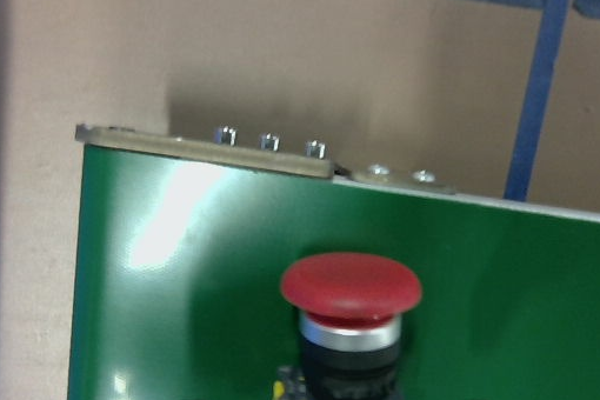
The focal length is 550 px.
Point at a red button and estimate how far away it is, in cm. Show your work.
Position in the image: (361, 290)
Opposite edges: (281, 291), (420, 291)
Size in the image = 420 - 281 = 139 px
Physical size: about 4.3 cm
Depth = focal length * physical size / size in the image = 550 * 4.3 / 139 = 17.0 cm
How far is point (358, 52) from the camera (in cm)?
22.9
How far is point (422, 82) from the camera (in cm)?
23.1
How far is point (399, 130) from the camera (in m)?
0.235
